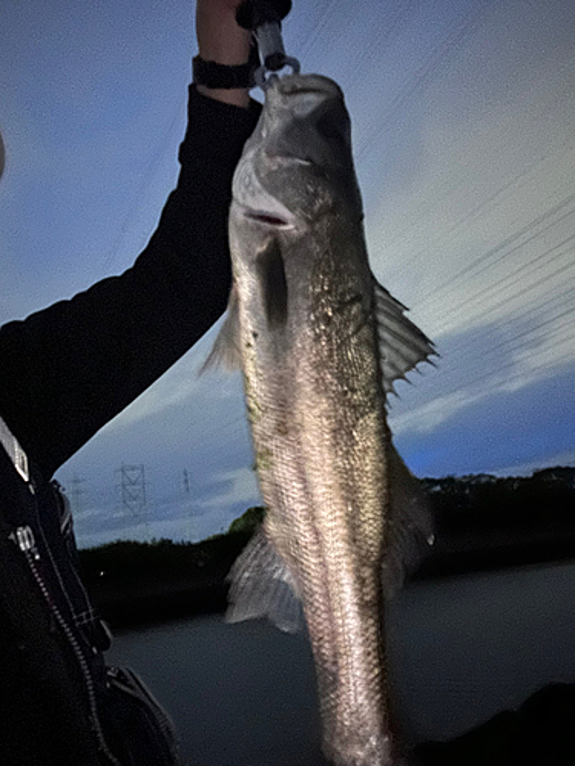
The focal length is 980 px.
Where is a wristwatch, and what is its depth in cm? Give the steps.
Pixel: (226, 72)
Endpoints: (193, 75), (256, 68)
Apparent span = √((256 - 193)² + (75 - 68)²) = 63 px
Actual span ≈ 6.3 cm
Distance = focal length · actual span / apparent span = 980 · 6.3 / 63 = 98.0 cm
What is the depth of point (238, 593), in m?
0.879
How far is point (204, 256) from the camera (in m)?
1.119
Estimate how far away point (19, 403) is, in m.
1.173
